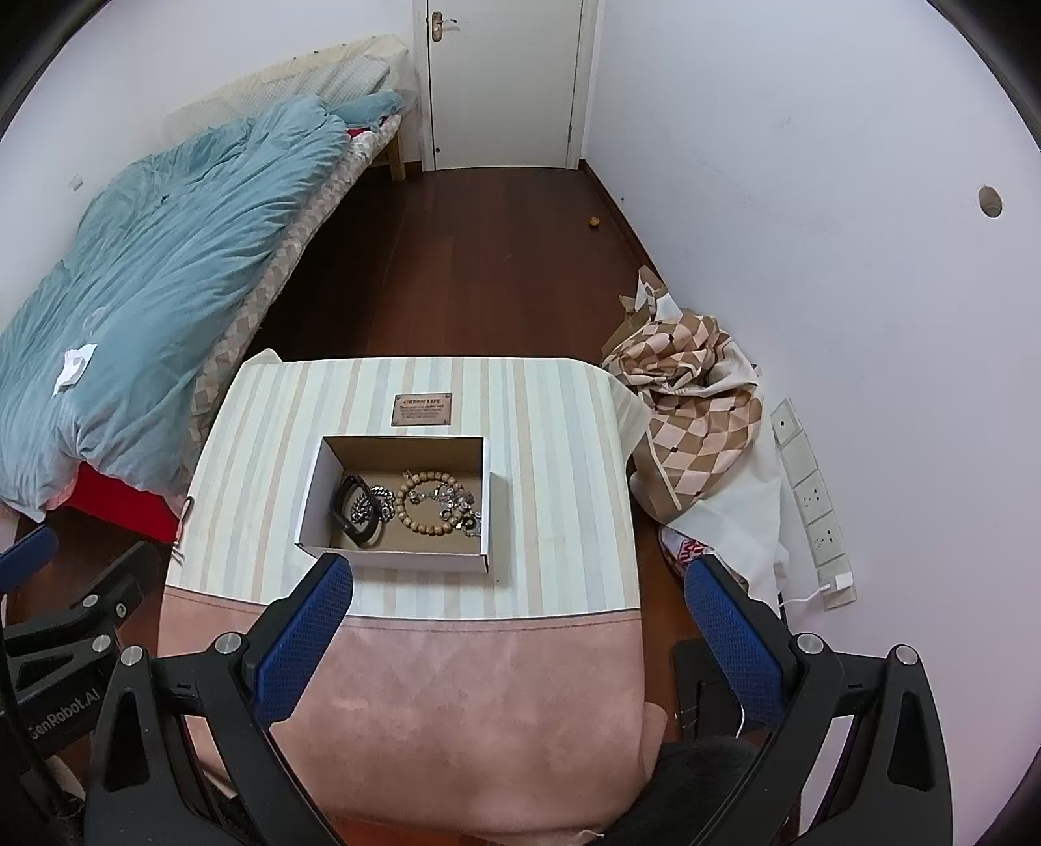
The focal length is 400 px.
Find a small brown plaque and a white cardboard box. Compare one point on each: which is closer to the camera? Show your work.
Small brown plaque: pixel (414, 409), depth ~ 49.4 cm
White cardboard box: pixel (381, 459), depth ~ 42.5 cm
Compare the depths: 42.5 < 49.4
Answer: white cardboard box
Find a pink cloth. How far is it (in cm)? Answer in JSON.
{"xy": [493, 727], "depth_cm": 30.9}
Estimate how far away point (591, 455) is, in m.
0.470
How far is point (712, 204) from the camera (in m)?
0.869
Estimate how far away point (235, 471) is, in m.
0.435
